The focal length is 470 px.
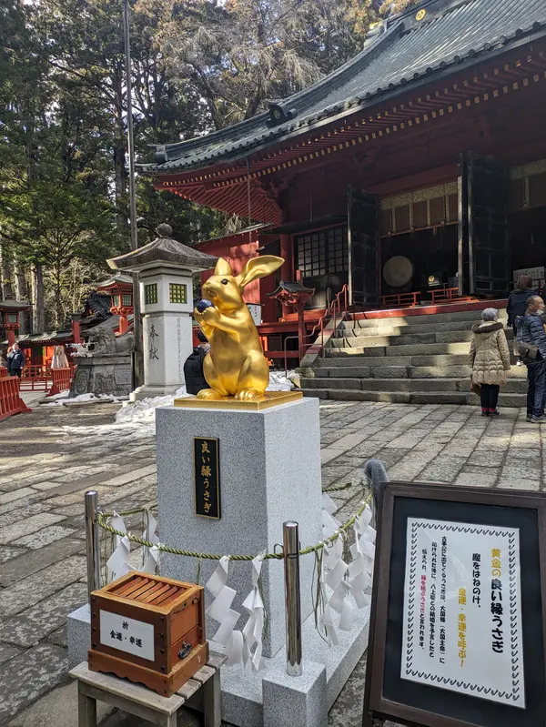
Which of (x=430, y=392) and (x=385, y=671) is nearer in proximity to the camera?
(x=385, y=671)

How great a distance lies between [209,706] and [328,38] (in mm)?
29659

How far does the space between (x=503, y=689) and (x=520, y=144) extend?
1264 cm

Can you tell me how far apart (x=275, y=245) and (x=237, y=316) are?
14824 mm

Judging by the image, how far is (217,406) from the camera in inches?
79.3

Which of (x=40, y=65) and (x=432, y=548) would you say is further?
(x=40, y=65)

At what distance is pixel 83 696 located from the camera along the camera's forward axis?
61.5 inches

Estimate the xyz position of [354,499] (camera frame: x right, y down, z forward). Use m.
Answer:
(0.68, 1.13, 3.92)

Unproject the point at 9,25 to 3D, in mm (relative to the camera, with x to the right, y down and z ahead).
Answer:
(-13497, -17297, 24109)

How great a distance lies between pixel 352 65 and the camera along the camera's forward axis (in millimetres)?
14898

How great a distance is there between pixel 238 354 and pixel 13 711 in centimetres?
161

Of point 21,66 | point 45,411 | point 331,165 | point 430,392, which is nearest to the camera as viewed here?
point 430,392

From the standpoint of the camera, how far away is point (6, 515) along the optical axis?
3.85 meters

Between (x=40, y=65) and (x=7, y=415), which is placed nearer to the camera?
(x=7, y=415)

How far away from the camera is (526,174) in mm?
11445

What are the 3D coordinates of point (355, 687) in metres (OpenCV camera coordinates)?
(0.32, 1.26, 1.84)

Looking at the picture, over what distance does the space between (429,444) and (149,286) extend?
257 inches

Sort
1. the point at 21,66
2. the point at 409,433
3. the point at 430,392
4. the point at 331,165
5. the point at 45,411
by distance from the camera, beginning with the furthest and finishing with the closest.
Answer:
the point at 21,66
the point at 331,165
the point at 45,411
the point at 430,392
the point at 409,433

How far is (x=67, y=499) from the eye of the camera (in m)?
4.19

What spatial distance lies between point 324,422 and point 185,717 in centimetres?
584

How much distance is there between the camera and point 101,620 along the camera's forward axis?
1594 millimetres

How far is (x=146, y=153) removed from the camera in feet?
88.1

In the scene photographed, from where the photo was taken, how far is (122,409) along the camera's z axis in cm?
900
